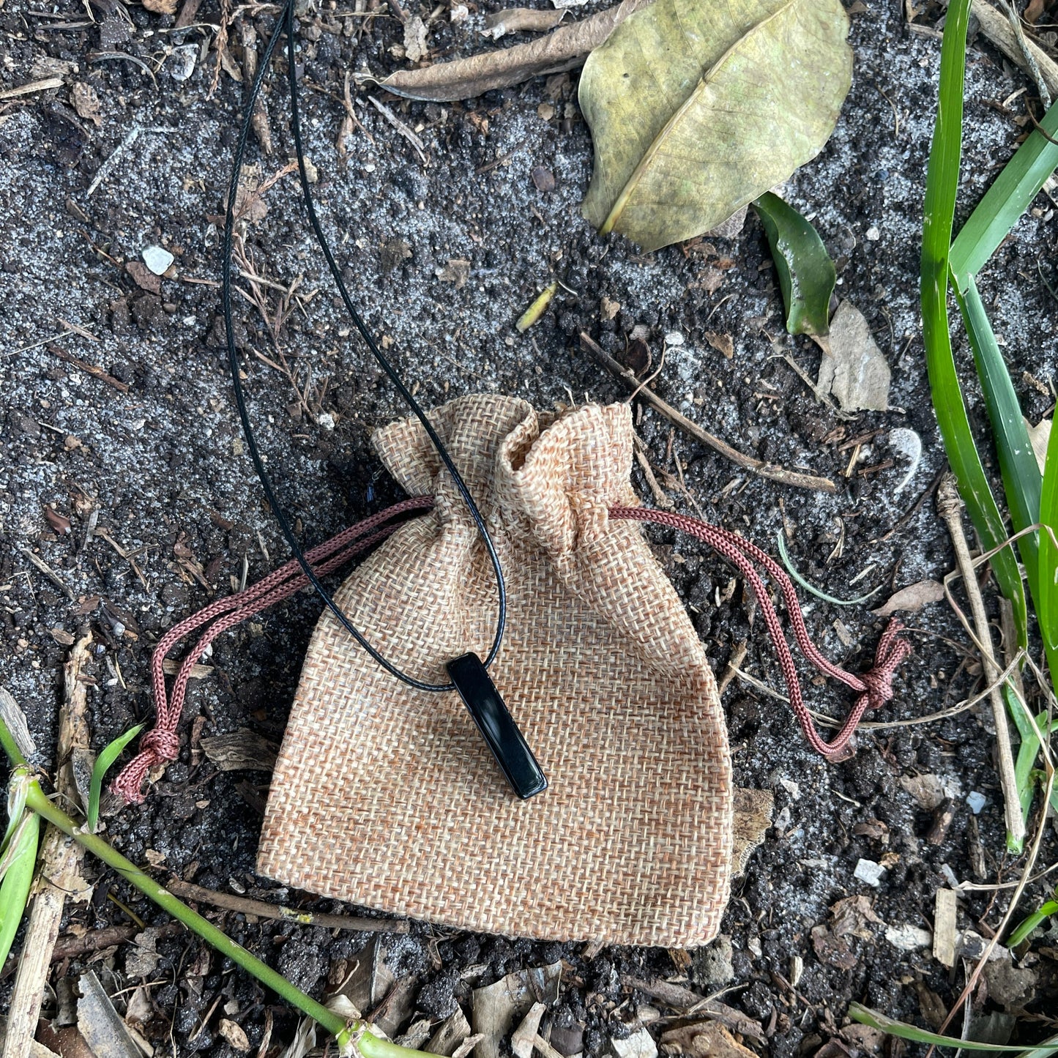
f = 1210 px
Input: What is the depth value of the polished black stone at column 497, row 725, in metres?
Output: 0.220 metres
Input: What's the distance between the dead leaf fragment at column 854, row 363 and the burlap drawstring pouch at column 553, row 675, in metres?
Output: 0.089 metres
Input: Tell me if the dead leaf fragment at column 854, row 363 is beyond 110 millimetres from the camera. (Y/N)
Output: Y
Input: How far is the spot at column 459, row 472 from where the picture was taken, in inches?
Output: 8.8 inches
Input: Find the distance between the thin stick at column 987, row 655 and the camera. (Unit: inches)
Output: 9.7 inches
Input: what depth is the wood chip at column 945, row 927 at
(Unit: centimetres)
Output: 24.0 centimetres
